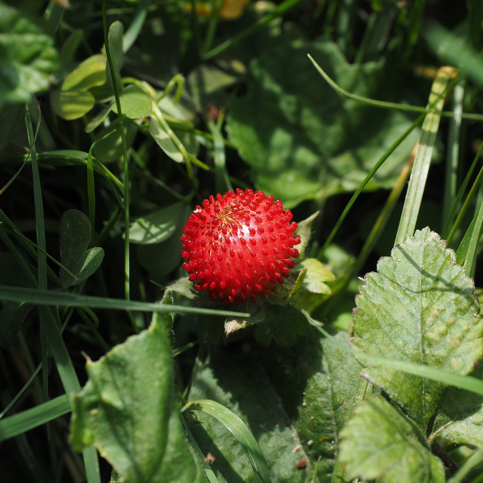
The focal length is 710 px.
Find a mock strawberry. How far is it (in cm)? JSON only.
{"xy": [239, 245], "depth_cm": 7.6}
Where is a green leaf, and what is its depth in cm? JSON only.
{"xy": [317, 123], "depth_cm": 10.7}
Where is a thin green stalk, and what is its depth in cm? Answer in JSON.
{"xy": [42, 250], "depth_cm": 7.4}
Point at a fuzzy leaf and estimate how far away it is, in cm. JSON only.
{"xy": [77, 248], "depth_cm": 7.7}
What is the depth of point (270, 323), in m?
0.08
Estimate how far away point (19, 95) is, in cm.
5.9
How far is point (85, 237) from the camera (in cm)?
7.7
